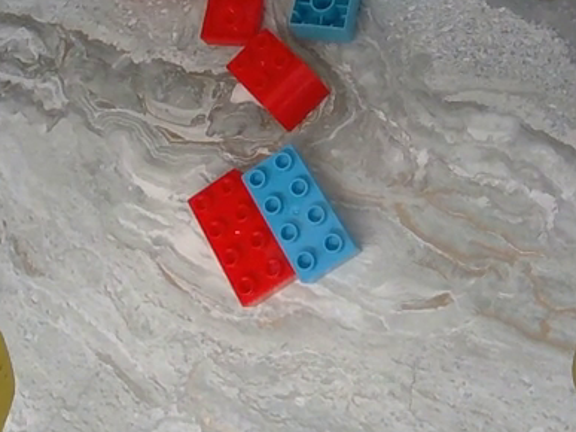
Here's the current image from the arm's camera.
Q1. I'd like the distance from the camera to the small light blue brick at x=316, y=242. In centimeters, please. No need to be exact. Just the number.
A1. 28

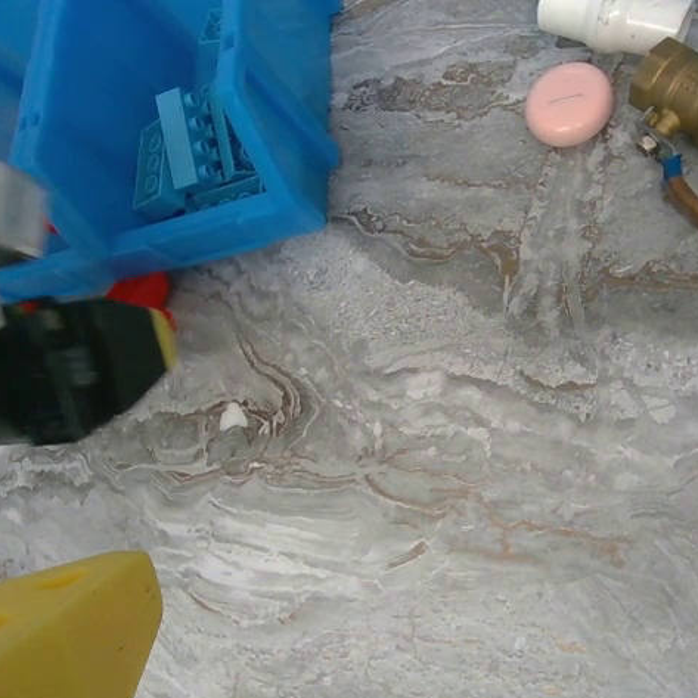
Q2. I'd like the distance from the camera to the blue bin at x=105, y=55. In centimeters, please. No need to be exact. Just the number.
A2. 39

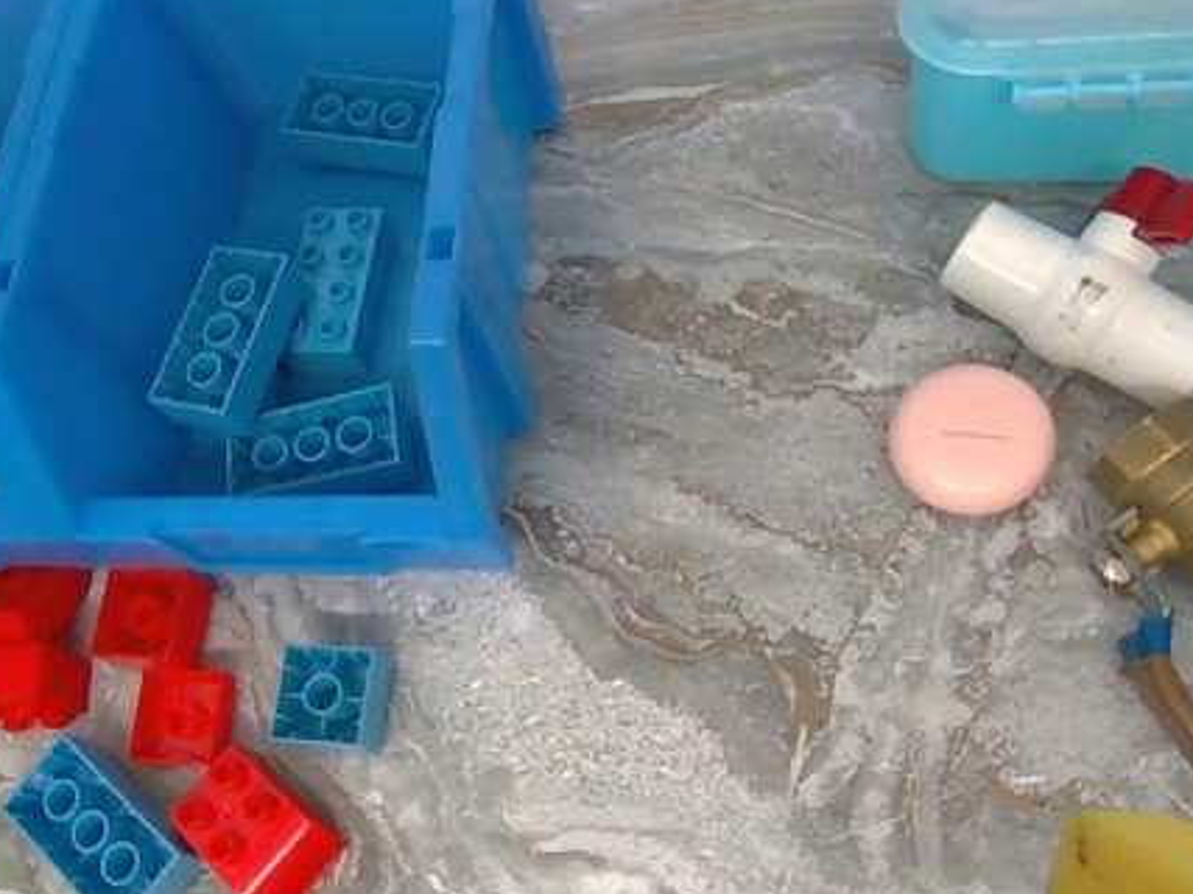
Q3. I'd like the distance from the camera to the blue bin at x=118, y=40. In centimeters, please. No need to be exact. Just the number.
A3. 39

